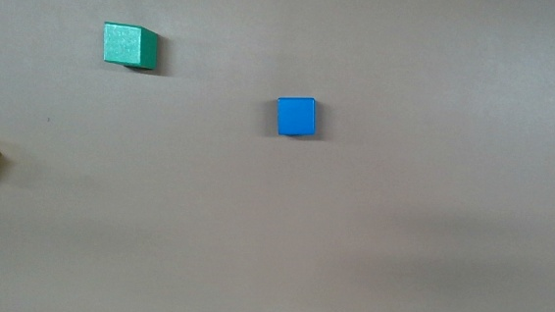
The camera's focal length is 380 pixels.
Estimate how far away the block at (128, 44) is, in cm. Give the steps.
Real span ≈ 6.5 cm
Edges: (104, 42), (156, 48)
Apparent span = √((156 - 104)² + (48 - 42)²) = 52 px
Distance = focal length × real span / apparent span = 380 × 6.5 / 52 = 47.5 cm
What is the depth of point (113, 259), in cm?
60.6
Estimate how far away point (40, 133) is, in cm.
56.4
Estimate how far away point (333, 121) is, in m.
0.56
